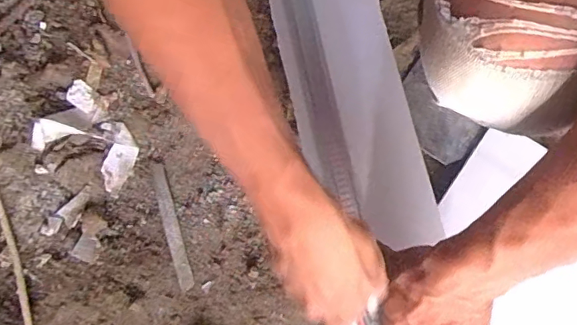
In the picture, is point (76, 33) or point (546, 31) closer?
point (546, 31)

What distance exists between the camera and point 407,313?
1.289 ft

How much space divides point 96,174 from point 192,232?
0.125 metres

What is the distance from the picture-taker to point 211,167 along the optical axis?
550 mm

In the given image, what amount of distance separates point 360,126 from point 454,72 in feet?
0.814

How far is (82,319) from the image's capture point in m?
0.517

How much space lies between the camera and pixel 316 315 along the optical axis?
37.1 centimetres

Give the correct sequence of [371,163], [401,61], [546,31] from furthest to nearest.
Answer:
1. [401,61]
2. [371,163]
3. [546,31]

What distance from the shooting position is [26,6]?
59.7cm

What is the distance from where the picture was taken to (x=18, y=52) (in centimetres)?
57.8

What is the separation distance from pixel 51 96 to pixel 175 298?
0.262 meters

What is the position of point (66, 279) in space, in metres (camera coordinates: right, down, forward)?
(-0.232, 0.122, 0.529)

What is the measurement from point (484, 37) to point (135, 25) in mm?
179

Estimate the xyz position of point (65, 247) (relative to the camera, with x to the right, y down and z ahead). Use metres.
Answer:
(-0.237, 0.090, 0.539)

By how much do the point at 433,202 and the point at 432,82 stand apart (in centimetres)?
23.7

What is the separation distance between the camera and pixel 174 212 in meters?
0.539

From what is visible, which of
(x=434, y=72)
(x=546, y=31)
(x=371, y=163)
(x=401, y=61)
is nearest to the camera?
(x=546, y=31)

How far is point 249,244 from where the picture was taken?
52.5 cm

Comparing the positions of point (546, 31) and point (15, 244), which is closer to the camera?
point (546, 31)

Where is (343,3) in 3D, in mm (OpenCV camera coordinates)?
(61, -176, 563)

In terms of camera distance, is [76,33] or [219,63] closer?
[219,63]

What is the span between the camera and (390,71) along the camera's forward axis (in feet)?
1.790

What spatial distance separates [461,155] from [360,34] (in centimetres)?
16.9
